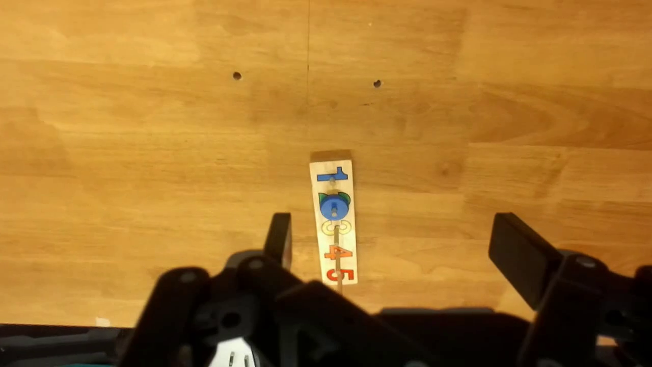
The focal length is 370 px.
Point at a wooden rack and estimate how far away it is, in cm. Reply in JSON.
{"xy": [328, 240], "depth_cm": 53.4}
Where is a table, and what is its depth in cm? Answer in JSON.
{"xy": [152, 152], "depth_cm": 47.9}
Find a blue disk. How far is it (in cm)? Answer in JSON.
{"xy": [334, 207], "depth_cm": 49.4}
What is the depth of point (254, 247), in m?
0.555
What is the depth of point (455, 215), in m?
0.520
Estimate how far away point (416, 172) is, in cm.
48.7
